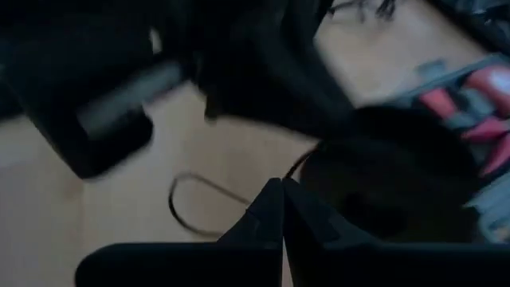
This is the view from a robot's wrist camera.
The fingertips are 12.3 cm off the tabletop.
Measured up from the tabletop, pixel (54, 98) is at 17.4 cm.
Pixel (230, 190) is 0.0 cm above the tabletop.
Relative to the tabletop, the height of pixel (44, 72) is 17.9 cm.
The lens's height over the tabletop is 22.6 cm.
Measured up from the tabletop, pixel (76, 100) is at 17.0 cm.
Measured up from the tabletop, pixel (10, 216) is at 0.0 cm.
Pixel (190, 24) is 16.4 cm above the tabletop.
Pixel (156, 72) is 15.5 cm above the tabletop.
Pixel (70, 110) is 16.8 cm above the tabletop.
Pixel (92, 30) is 17.8 cm above the tabletop.
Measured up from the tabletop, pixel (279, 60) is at 15.2 cm.
